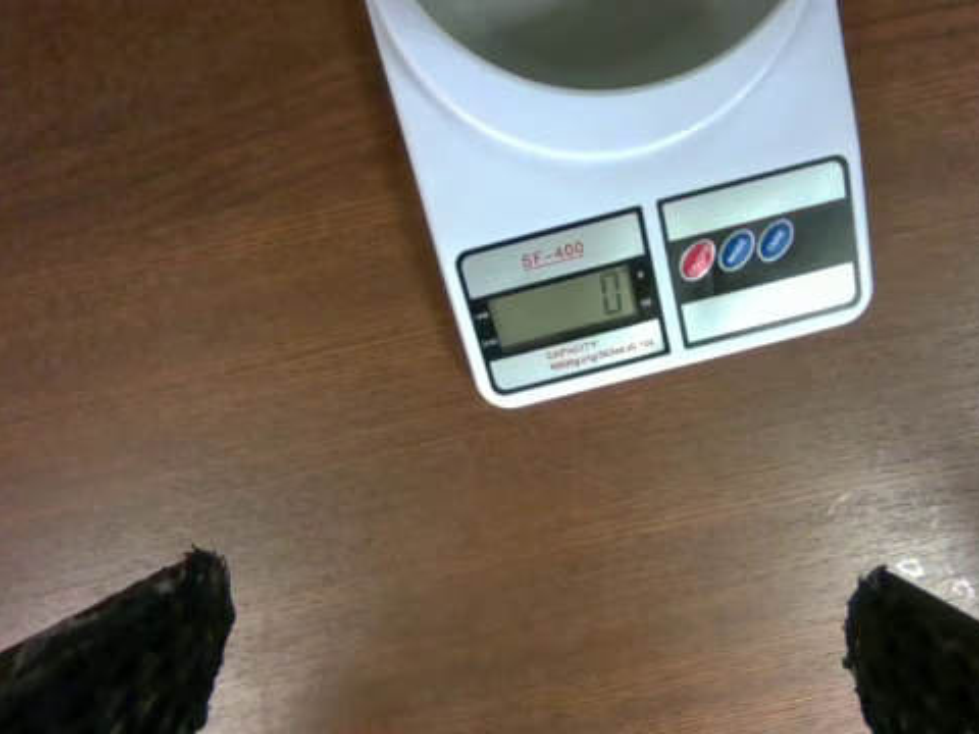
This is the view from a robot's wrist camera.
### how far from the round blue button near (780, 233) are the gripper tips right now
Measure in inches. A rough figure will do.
roughly 7 inches

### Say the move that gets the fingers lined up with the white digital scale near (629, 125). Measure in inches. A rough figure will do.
1 inch right, 2 inches up

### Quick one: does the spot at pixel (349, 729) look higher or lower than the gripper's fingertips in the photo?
lower

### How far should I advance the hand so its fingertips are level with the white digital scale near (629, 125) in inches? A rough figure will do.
roughly 6 inches

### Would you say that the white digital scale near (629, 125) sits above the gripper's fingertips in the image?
yes

